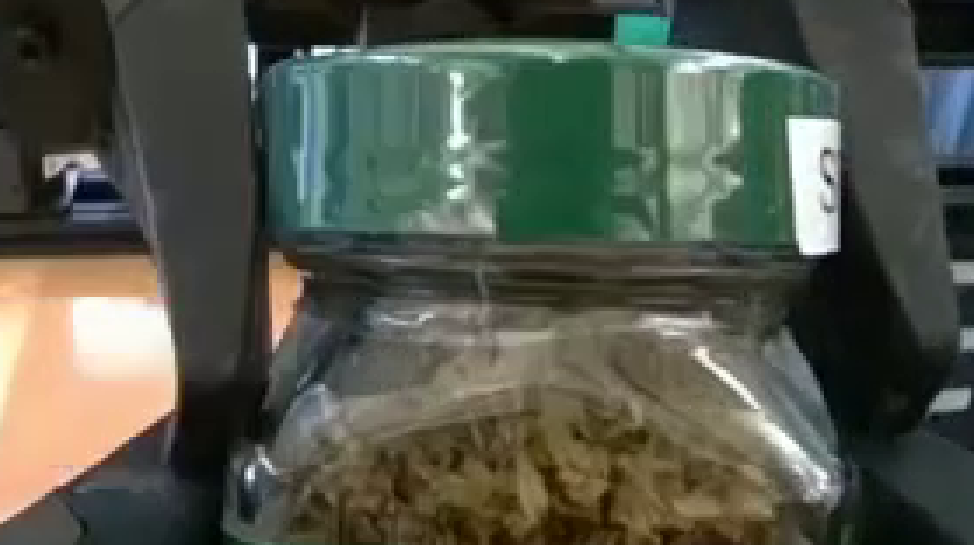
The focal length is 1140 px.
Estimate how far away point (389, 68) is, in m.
0.075
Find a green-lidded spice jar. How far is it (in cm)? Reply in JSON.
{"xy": [542, 536], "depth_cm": 7.1}
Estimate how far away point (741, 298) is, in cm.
7.8
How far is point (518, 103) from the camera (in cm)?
7.3
